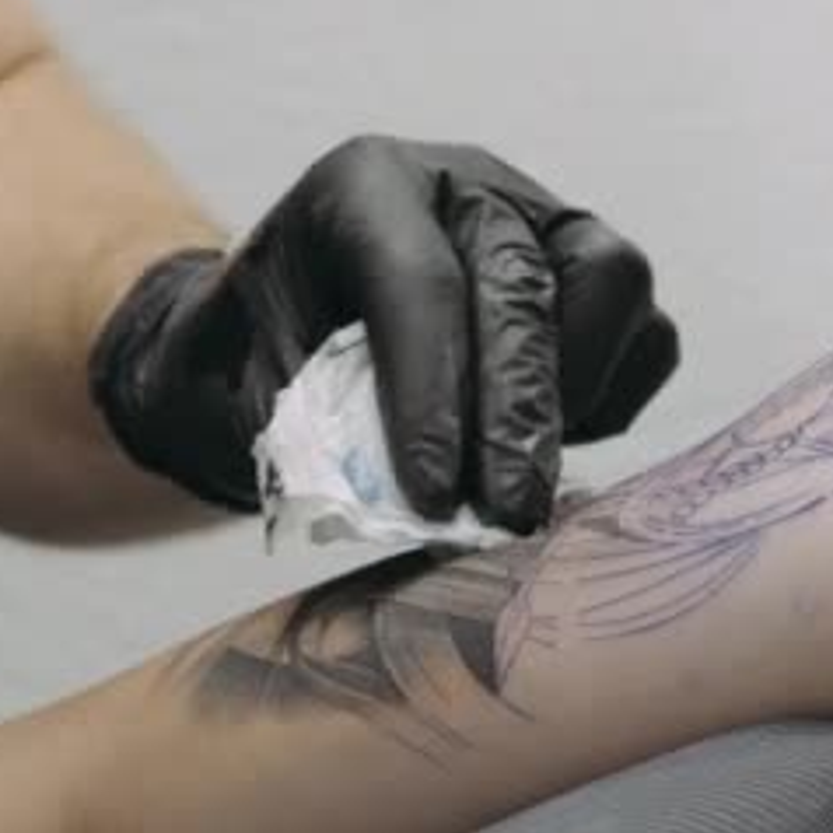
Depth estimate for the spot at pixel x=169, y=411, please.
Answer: around 118 cm
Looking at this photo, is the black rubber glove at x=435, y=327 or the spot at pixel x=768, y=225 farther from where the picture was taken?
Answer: the spot at pixel x=768, y=225
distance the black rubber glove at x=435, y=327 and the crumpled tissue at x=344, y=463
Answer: around 5 cm
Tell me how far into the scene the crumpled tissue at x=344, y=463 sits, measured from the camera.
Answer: around 105 cm
